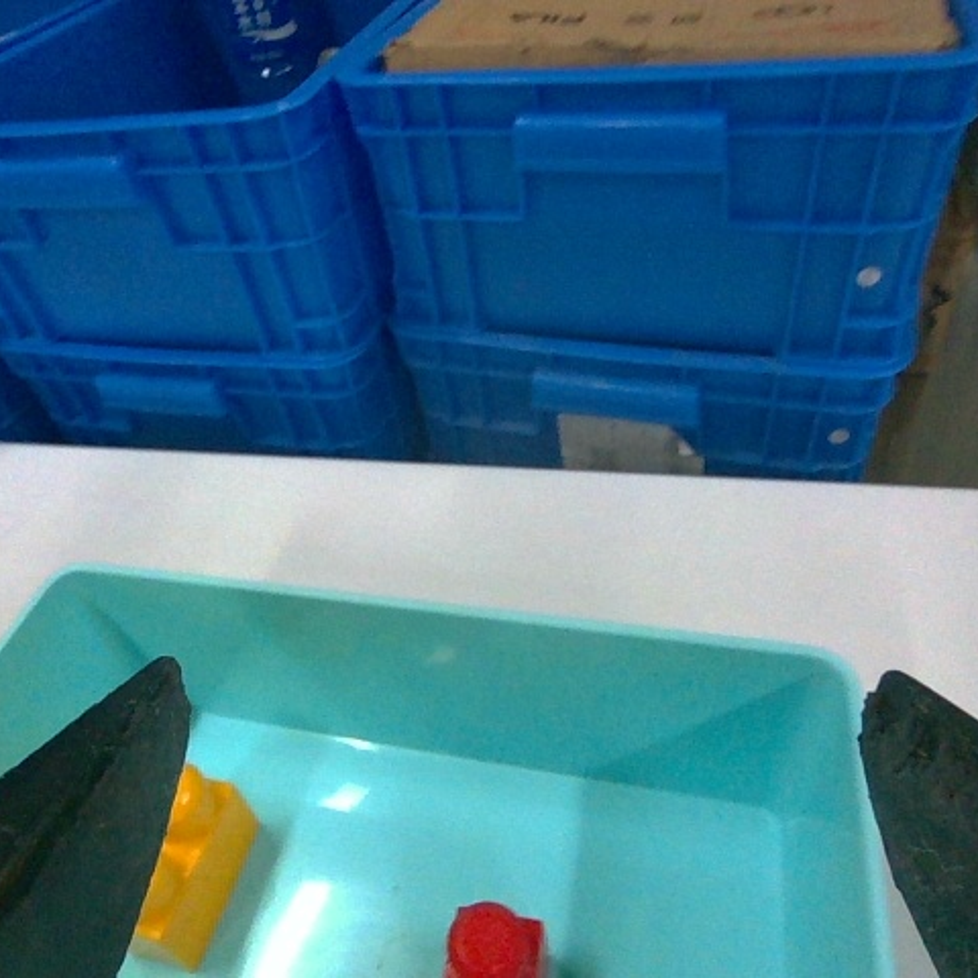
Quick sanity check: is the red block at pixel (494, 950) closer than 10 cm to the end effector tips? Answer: No.
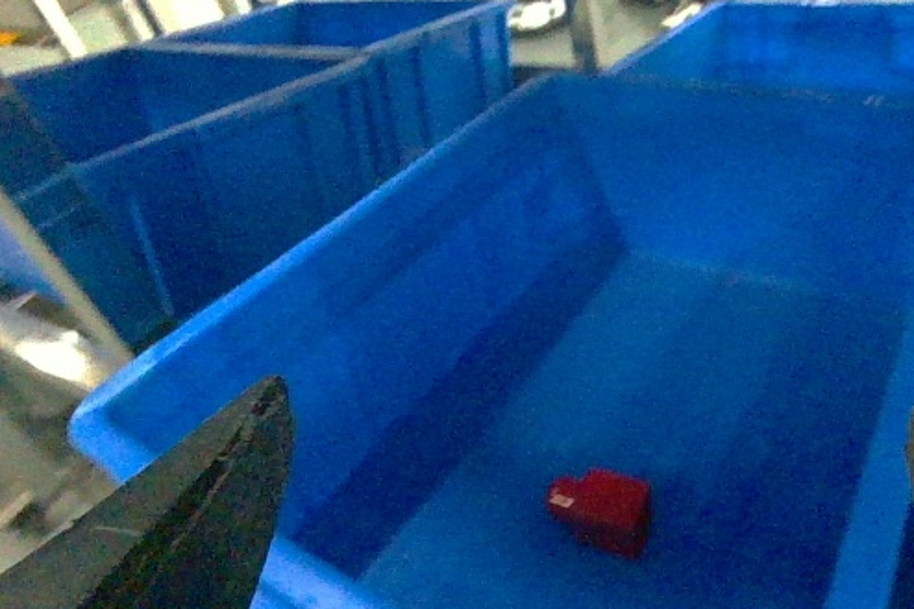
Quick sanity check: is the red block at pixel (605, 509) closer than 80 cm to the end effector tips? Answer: Yes.
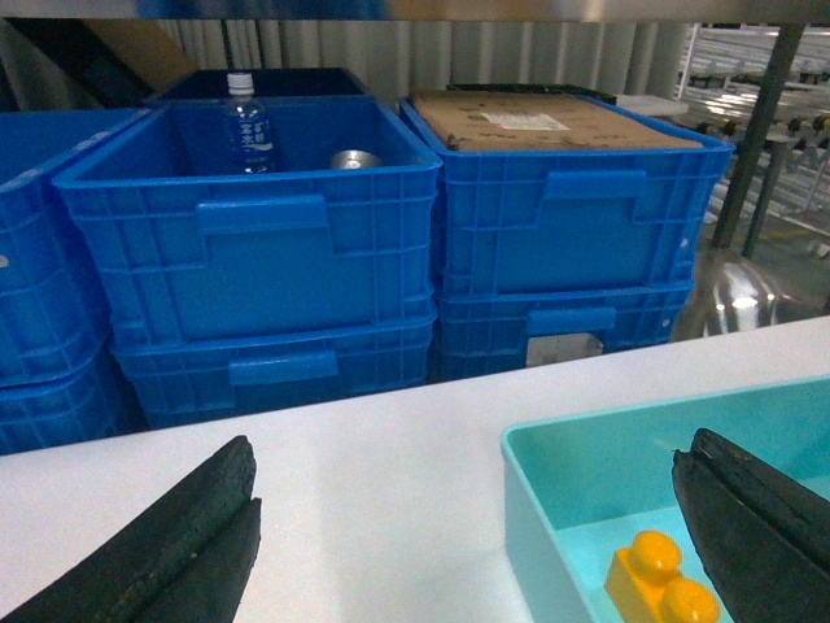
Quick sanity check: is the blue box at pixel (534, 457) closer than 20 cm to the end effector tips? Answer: No.
